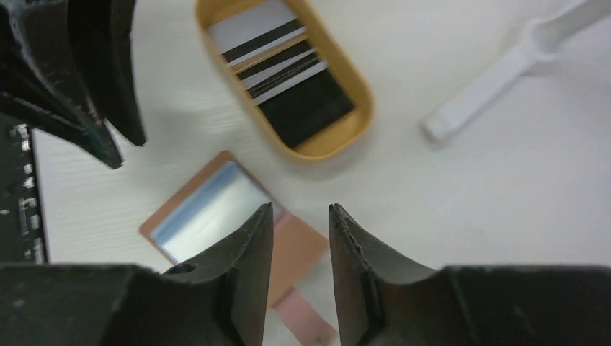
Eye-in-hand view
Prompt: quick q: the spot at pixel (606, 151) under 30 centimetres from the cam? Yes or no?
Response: no

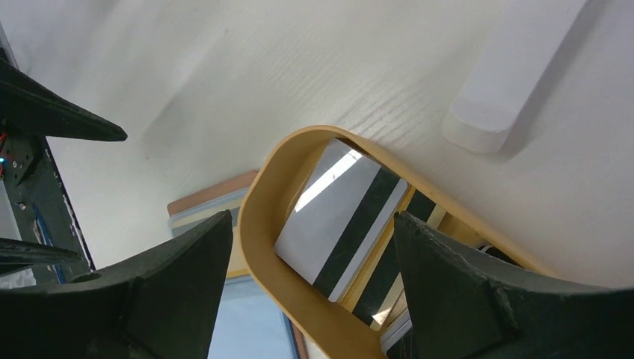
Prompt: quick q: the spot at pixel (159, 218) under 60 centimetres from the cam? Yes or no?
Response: yes

